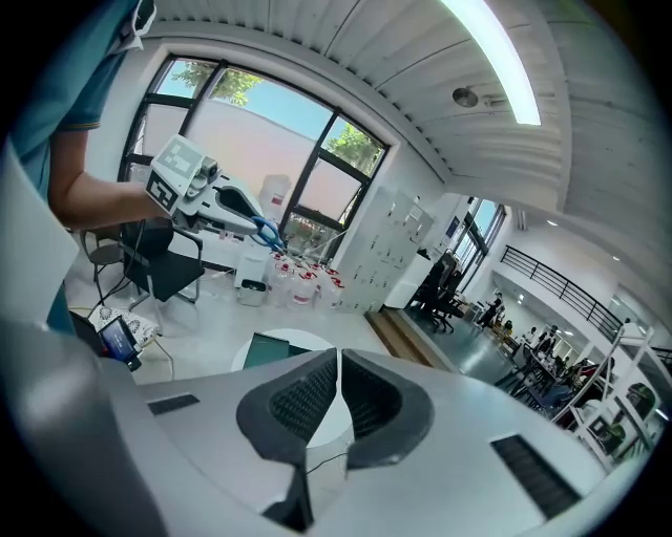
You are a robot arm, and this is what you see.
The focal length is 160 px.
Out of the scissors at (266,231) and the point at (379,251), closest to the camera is the scissors at (266,231).
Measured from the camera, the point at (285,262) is 6.6 ft away.
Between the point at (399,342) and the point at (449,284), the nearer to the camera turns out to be the point at (399,342).
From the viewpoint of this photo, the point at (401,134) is 6.5 ft away.
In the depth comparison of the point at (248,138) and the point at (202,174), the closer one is the point at (202,174).
